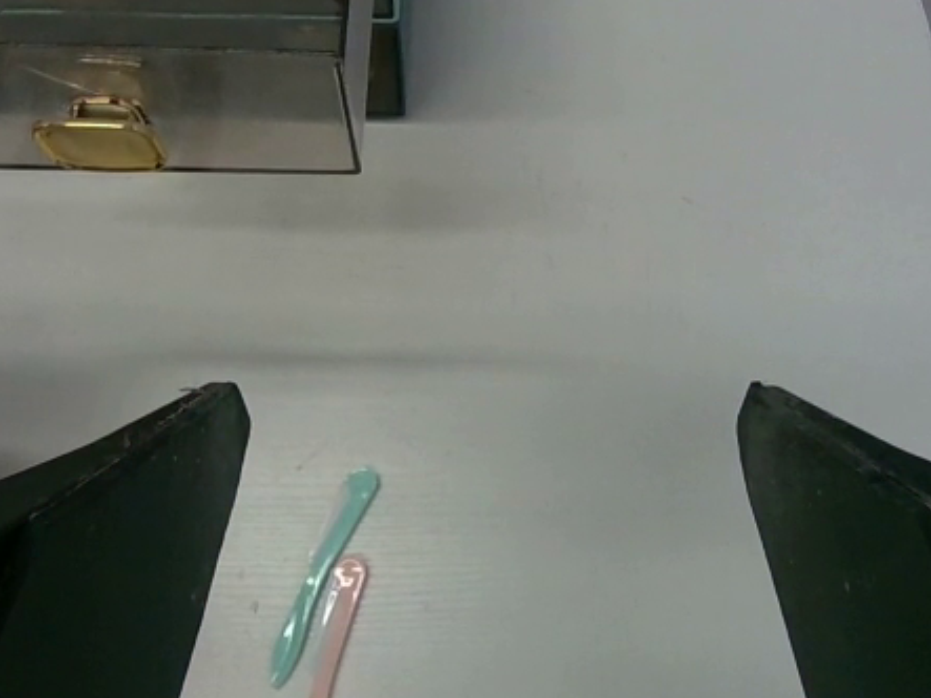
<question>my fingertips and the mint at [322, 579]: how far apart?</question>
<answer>Something like 282 millimeters.</answer>
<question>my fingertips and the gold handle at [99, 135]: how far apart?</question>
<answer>Something like 176 millimeters.</answer>
